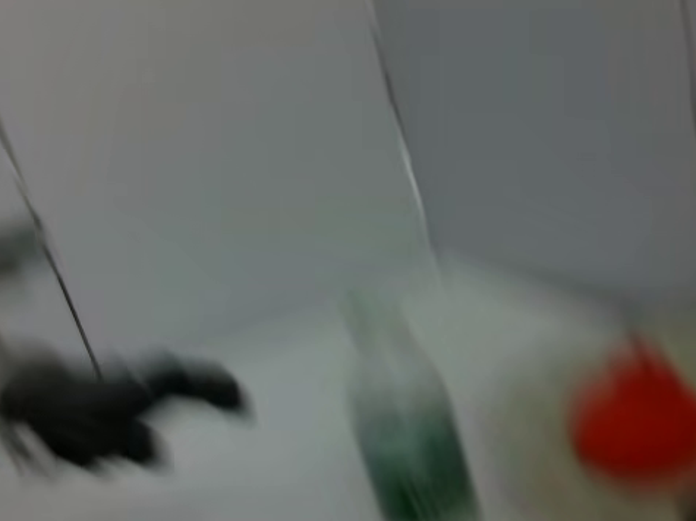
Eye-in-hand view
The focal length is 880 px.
**Question:** Which object has the greater depth, the surface at [589, 138] or the bottle at [411, 441]?
**Answer:** the surface at [589, 138]

**Question:** Report the depth value at the surface at [208, 493].
**Answer:** 0.75m

**Question:** Camera-to-surface at [128, 183] range?
**Answer:** 0.90m

